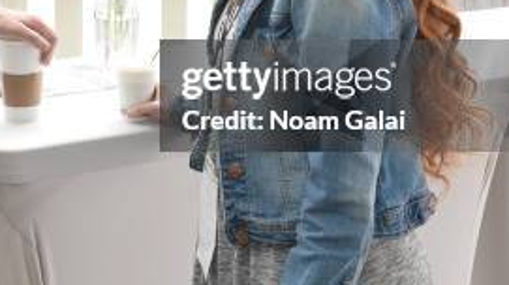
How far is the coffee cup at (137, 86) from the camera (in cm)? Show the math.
Opposite edges: (130, 63), (130, 110)
Physical size: about 8.1 cm
Size in pixels = 110 - 63 = 47 px
Focal length: about 1390 px
Distance from the camera = focal length * physical size / size in pixels = 1390 * 8.1 / 47 = 239.6 cm
